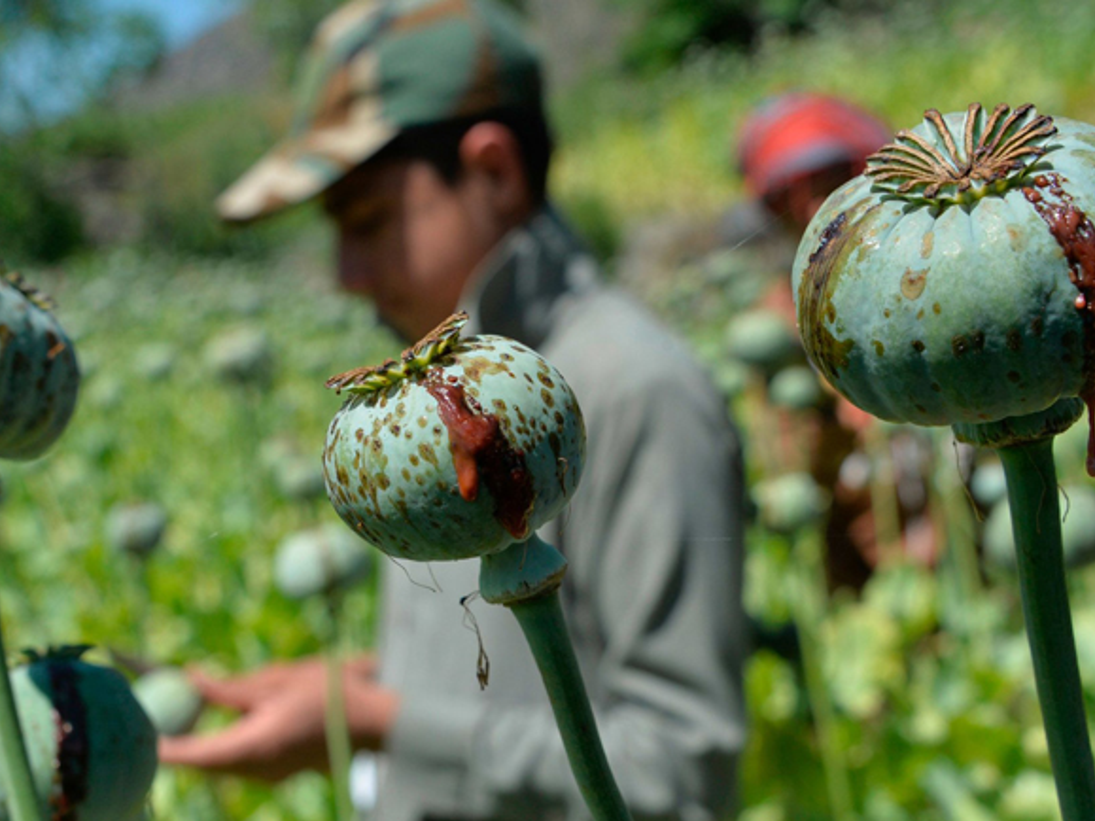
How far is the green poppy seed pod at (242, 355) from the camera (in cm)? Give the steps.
Edges: (202, 356), (273, 356)
Physical size ≈ 10.6 cm
Apparent size = 273 - 202 = 71 px
Focal length ≈ 1220 px
Distance from the camera = focal length × physical size / apparent size = 1220 × 10.6 / 71 = 182.1 cm
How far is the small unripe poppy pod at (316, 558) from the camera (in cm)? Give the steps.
Edges: (273, 562), (371, 562)
Physical size ≈ 8.2 cm
Apparent size = 371 - 273 = 98 px
Distance from the camera = focal length × physical size / apparent size = 1220 × 8.2 / 98 = 102.1 cm
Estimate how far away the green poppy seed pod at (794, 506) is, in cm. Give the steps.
Edges: (758, 515), (824, 494)
Physical size ≈ 7.0 cm
Apparent size = √((824 - 758)² + (515 - 494)²) = 69 px
Distance from the camera = focal length × physical size / apparent size = 1220 × 7.0 / 69 = 123.8 cm
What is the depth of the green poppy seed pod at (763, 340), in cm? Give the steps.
Edges: (725, 340), (799, 340)
Physical size ≈ 8.5 cm
Apparent size = 799 - 725 = 74 px
Distance from the camera = focal length × physical size / apparent size = 1220 × 8.5 / 74 = 140.1 cm
